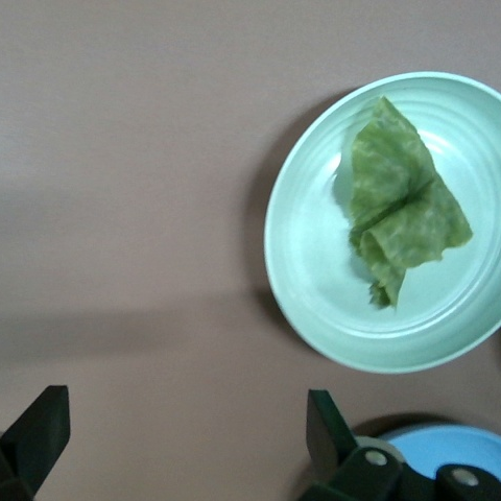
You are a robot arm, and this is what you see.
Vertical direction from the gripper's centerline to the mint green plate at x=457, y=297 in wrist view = up
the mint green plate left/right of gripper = right
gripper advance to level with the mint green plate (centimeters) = 14
